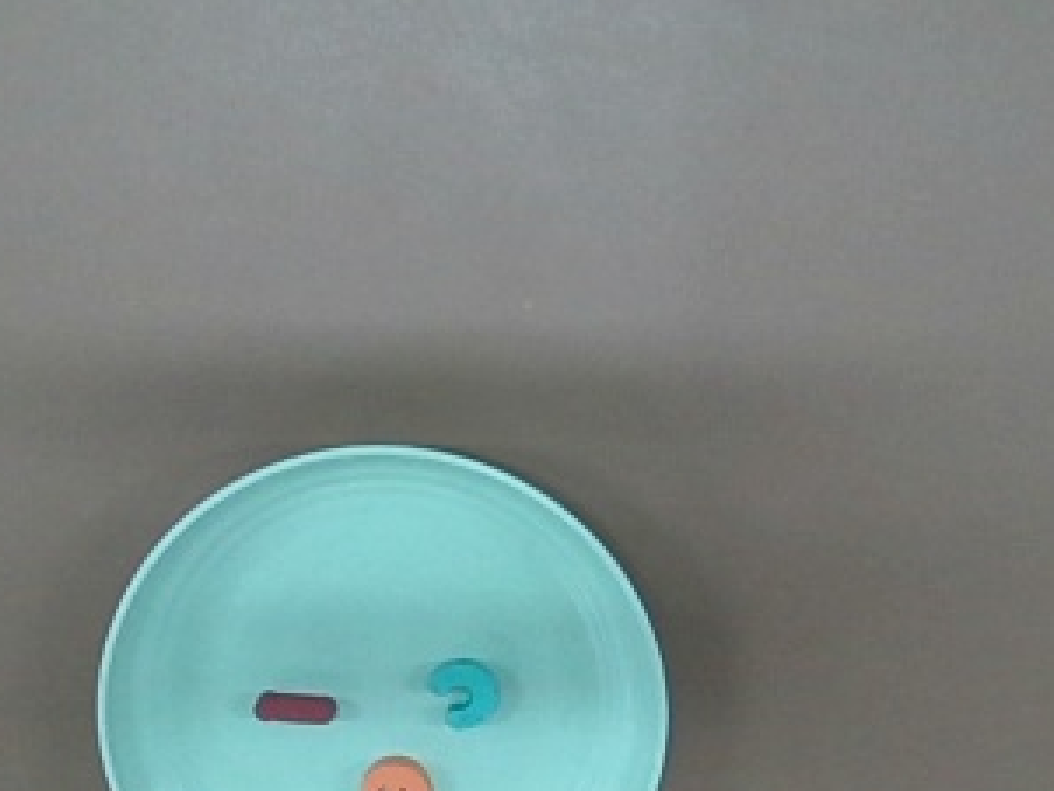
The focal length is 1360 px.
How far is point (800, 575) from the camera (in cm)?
48.5
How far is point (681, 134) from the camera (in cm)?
45.4
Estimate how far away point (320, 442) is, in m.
0.477
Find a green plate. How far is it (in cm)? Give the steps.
Position in the image: (355, 568)
Opposite edges: (99, 712), (667, 712)
Size in the image = 667 − 99 = 568 px
True size ≈ 19.7 cm
Distance from the camera = focal length × true size / size in the image = 1360 × 19.7 / 568 = 47.2 cm
